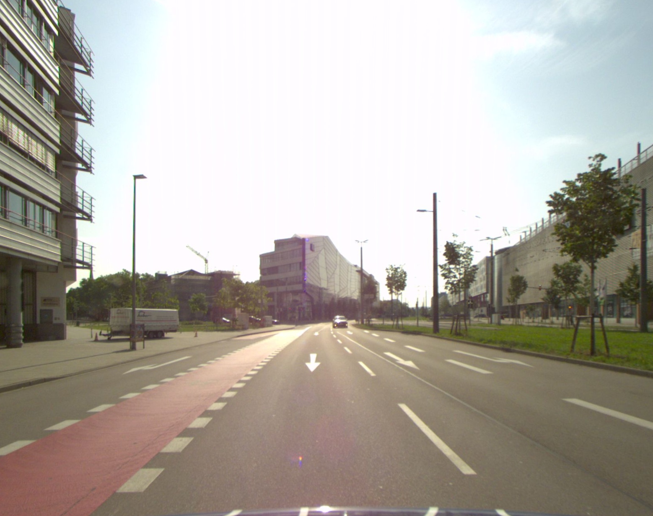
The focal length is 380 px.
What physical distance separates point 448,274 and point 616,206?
1232cm

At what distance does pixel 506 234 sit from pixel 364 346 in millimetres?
14172

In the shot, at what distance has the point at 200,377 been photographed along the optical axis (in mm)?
10154

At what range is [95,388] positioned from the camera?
343 inches

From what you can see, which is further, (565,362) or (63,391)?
(565,362)

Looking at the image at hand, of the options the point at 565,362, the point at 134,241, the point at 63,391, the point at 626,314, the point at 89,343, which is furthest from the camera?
the point at 626,314

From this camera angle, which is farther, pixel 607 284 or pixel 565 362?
pixel 607 284

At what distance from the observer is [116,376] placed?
10.6 metres

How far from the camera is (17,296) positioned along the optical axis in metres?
17.3

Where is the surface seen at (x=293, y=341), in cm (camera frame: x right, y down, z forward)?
(-215, 541, 2385)

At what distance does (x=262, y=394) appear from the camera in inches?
307

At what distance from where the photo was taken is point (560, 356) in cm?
1216

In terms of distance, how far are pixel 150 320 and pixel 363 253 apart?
36.4 m

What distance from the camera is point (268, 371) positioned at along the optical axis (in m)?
11.0

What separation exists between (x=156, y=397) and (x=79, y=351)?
12.4 metres

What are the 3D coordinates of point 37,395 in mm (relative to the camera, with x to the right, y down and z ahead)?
(-6575, 3101, 7918)

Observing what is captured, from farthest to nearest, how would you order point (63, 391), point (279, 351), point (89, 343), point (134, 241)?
point (89, 343)
point (134, 241)
point (279, 351)
point (63, 391)

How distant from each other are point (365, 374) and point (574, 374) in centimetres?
524

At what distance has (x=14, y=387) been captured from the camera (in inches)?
328

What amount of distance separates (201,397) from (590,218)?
1212 cm

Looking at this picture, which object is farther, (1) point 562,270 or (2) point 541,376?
(1) point 562,270

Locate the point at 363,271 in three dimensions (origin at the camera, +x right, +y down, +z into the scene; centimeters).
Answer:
(517, 227, 5639)

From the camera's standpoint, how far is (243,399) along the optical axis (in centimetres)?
734
